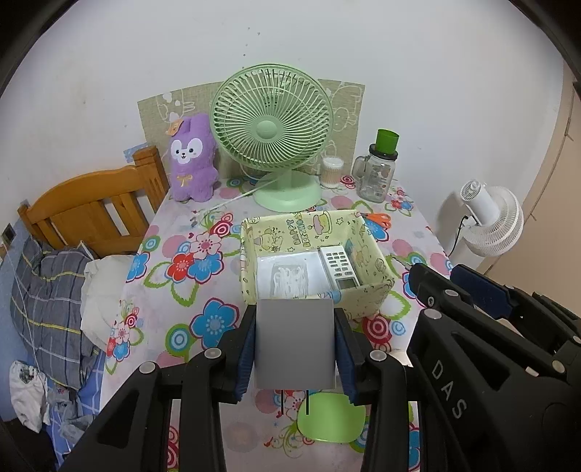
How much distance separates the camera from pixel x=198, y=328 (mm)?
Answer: Looks like 319 mm.
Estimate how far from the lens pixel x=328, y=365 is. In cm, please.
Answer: Approximately 9.3 cm.
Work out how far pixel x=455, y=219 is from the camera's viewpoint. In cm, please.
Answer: I'd estimate 80.5 cm.
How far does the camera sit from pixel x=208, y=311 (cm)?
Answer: Looks like 33.9 cm.
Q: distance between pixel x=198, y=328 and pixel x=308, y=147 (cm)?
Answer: Close to 35.4 cm.
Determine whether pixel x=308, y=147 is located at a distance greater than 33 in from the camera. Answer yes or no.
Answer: No.
